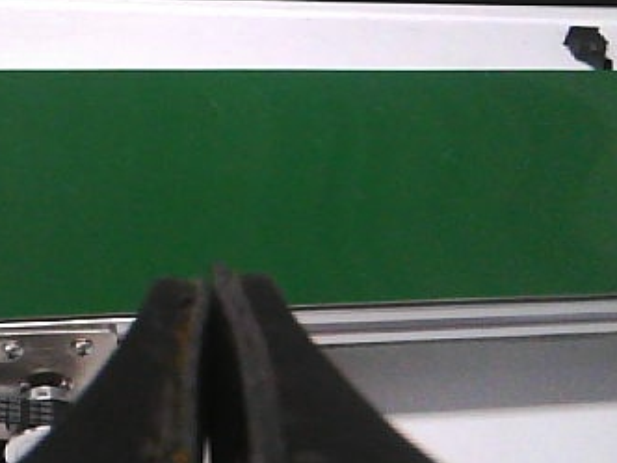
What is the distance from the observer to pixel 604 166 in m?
0.439

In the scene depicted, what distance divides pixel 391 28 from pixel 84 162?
0.309 meters

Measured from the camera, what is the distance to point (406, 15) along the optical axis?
2.102 feet

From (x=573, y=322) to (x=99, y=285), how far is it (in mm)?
188

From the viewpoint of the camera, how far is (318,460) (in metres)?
0.078

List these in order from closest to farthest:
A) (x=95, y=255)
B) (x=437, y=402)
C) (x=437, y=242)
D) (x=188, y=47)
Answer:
(x=95, y=255) → (x=437, y=242) → (x=437, y=402) → (x=188, y=47)

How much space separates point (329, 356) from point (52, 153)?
0.487 feet

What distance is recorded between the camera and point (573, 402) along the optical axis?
1.402 ft

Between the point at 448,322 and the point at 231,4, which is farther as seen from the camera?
the point at 231,4

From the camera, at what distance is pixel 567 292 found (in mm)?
379

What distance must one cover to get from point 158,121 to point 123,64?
156 mm

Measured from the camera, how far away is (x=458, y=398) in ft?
1.368

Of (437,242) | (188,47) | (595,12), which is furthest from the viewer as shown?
(595,12)

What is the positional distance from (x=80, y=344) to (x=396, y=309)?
12.0cm

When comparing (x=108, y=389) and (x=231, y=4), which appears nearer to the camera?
(x=108, y=389)

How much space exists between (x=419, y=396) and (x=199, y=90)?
169mm

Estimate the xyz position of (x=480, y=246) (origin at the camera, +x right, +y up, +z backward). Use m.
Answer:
(0.070, -0.005, -0.388)

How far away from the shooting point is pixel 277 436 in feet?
0.268

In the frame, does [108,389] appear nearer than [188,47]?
Yes

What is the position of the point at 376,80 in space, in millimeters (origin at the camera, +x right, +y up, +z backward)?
(34, 75, -458)

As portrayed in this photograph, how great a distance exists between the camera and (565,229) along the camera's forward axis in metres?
0.404

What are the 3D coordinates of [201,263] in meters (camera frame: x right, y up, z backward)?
(-0.041, -0.012, -0.354)

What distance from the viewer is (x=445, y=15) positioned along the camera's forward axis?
0.649m
